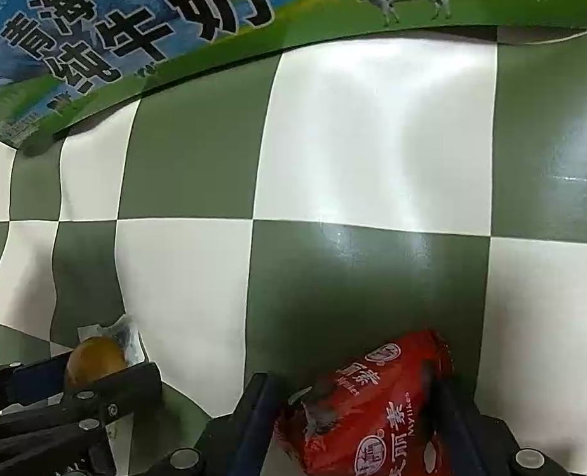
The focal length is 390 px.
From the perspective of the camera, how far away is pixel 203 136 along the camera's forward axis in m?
0.155

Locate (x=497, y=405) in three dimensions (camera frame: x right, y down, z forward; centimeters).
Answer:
(5.7, 4.7, 9.3)

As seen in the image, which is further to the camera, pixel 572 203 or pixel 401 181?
pixel 401 181

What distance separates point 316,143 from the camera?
0.433 ft

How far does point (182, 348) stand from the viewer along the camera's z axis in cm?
14.3

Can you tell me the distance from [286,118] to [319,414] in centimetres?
10.0

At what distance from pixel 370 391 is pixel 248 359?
1.99 inches

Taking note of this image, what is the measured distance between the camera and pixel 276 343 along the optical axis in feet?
0.417

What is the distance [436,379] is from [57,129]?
0.239 metres

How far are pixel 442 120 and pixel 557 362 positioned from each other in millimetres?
82

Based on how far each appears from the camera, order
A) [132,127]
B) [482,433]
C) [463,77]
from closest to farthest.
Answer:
[482,433], [463,77], [132,127]

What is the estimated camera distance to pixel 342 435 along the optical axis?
0.285ft

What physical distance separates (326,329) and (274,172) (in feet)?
0.187

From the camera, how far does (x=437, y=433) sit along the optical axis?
0.090 m

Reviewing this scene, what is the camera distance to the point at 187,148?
0.158 metres

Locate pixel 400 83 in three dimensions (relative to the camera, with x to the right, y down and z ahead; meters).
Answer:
(0.034, -0.053, 0.123)

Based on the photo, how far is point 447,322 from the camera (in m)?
0.105

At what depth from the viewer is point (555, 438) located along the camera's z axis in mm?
82

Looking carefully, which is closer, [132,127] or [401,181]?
[401,181]

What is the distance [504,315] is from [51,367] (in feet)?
0.567

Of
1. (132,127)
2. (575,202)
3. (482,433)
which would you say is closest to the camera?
(482,433)

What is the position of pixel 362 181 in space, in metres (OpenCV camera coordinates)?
(0.022, -0.018, 0.124)

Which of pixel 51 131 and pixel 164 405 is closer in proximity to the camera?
pixel 164 405
